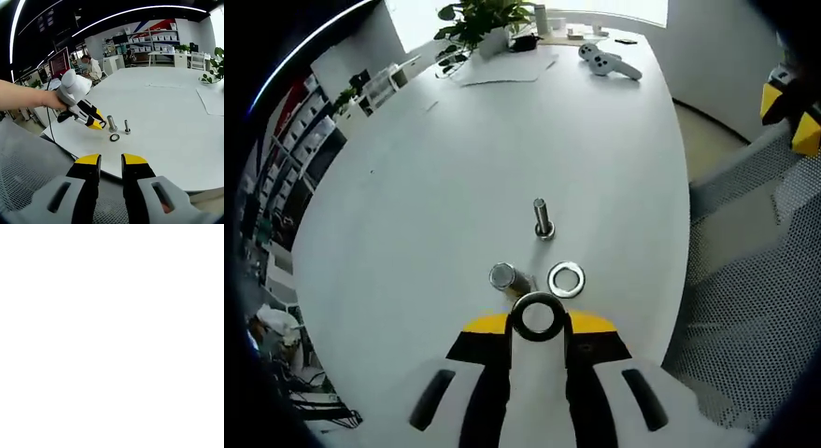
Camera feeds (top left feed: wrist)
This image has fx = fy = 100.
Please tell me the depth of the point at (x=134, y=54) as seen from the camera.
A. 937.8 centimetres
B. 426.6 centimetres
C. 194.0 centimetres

B. 426.6 centimetres

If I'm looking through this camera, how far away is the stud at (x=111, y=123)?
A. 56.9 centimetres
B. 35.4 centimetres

B. 35.4 centimetres

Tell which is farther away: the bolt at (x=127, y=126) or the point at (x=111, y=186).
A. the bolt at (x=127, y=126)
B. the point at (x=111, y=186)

A. the bolt at (x=127, y=126)

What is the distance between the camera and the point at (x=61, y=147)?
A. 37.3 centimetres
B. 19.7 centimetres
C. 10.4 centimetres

A. 37.3 centimetres

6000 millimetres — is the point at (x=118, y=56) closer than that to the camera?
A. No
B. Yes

B. Yes

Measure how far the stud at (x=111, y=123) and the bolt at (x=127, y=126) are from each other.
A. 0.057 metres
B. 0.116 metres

A. 0.057 metres

